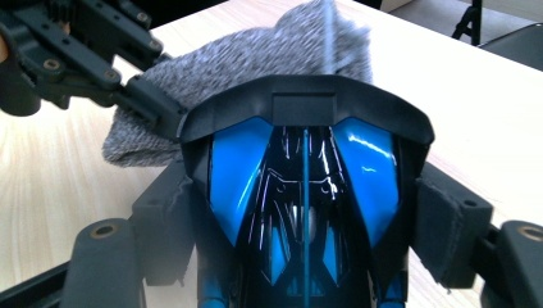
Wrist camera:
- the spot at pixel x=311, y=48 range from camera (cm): 13.0
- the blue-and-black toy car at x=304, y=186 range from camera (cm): 7.5
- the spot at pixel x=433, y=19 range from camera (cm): 168.6
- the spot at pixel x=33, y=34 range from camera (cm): 12.2
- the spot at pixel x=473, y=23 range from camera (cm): 73.4
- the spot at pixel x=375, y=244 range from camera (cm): 7.3
